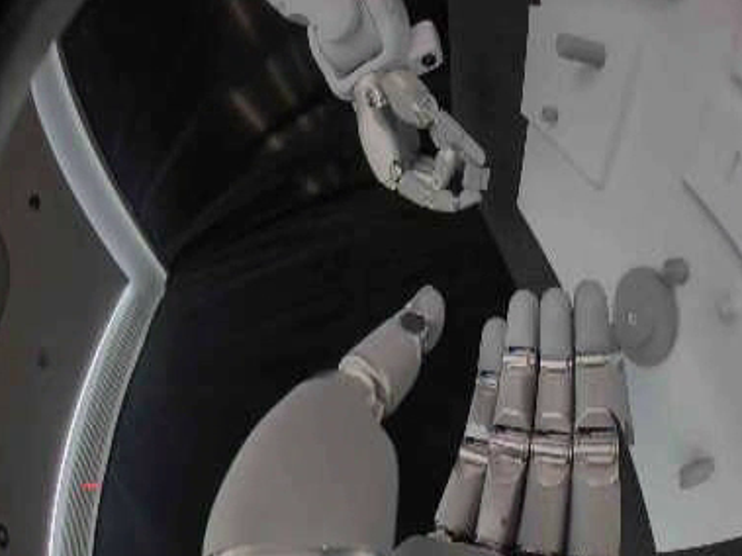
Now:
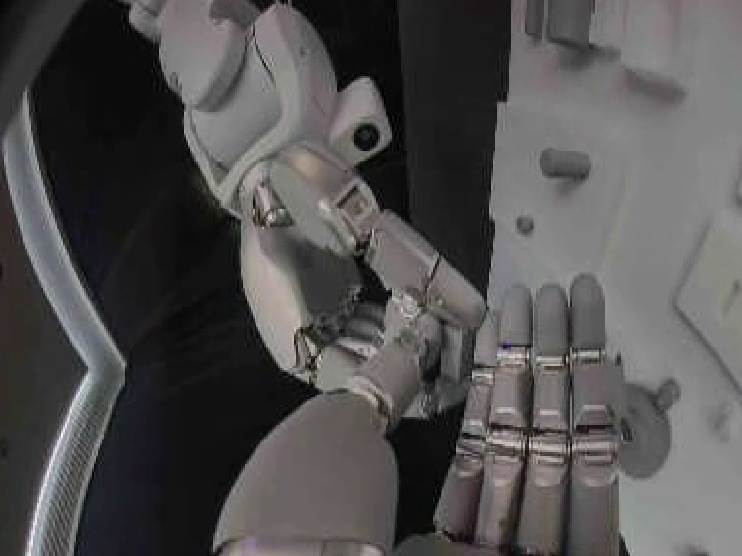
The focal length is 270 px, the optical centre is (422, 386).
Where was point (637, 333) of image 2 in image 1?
[647, 215]
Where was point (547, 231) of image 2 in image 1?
[569, 121]
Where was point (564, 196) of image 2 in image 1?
[583, 87]
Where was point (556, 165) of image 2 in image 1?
[567, 49]
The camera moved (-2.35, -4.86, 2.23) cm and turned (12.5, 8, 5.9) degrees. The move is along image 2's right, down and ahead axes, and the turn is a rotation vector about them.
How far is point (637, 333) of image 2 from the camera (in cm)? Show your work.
Match in image 1: (647, 215)
Lens distortion: too large to triangulate
Estimated depth ≈ 15.5 cm
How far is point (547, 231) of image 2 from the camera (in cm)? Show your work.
Match in image 1: (569, 121)
Lens distortion: too large to triangulate
Estimated depth ≈ 20.6 cm
